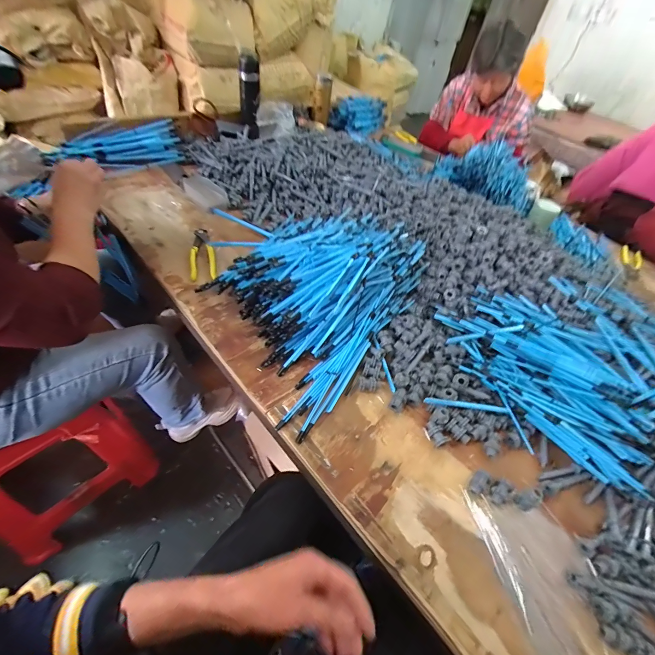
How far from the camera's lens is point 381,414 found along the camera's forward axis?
540mm

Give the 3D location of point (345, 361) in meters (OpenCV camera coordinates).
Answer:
(0.030, 0.056, 0.556)

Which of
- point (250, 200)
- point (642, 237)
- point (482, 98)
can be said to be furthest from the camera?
point (482, 98)

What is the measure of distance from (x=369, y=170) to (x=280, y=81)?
5.775 feet

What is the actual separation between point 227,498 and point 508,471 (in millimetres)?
905

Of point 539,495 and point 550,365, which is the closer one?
point 539,495

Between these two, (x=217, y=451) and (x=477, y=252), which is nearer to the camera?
(x=477, y=252)

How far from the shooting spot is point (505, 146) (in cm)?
108.0

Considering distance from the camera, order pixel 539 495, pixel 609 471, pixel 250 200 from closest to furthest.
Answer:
pixel 539 495 → pixel 609 471 → pixel 250 200

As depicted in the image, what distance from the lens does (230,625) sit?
0.291m

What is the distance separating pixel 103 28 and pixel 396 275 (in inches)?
100.58

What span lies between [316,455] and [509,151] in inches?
43.87

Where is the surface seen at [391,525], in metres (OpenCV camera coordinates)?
(0.083, 0.255, 0.432)

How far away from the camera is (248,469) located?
1.212m

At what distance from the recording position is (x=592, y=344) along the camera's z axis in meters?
0.597

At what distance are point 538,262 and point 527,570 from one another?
0.549m

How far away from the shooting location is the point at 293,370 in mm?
563

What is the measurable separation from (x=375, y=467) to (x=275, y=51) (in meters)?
2.556

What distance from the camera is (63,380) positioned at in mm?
640

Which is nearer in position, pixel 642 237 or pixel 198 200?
pixel 198 200

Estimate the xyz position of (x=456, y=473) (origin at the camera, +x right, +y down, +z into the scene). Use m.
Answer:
(0.191, 0.216, 0.496)

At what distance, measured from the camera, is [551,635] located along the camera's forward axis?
38.1 cm

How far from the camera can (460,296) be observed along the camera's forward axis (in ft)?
2.250
